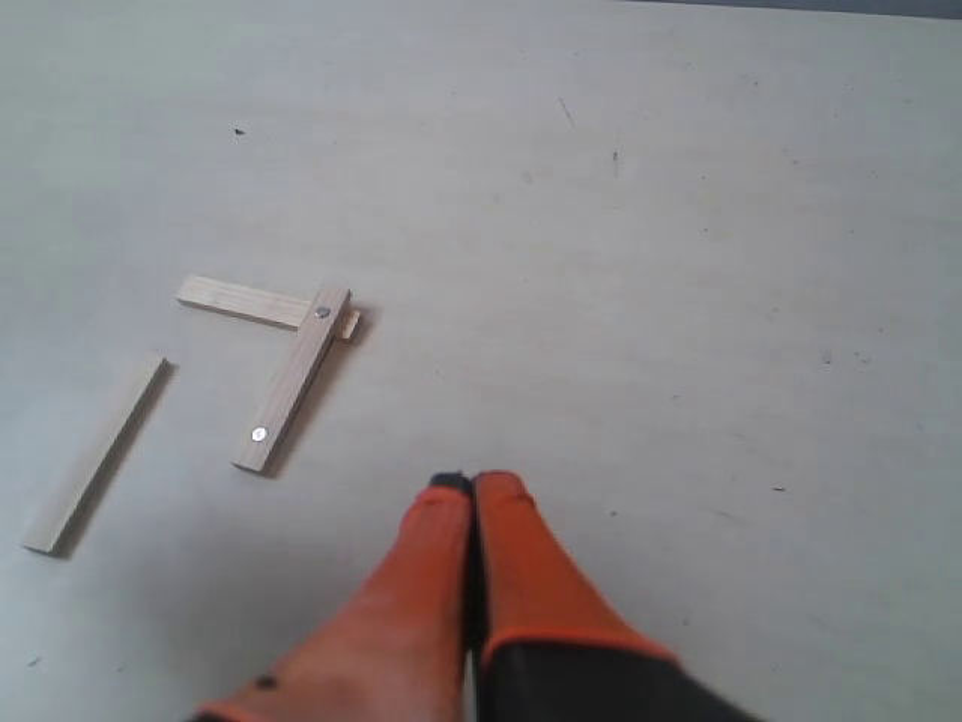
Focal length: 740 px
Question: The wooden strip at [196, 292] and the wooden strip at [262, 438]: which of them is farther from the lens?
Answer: The wooden strip at [196, 292] lies farther out.

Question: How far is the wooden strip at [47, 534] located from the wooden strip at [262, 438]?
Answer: Estimated: 10.6 cm.

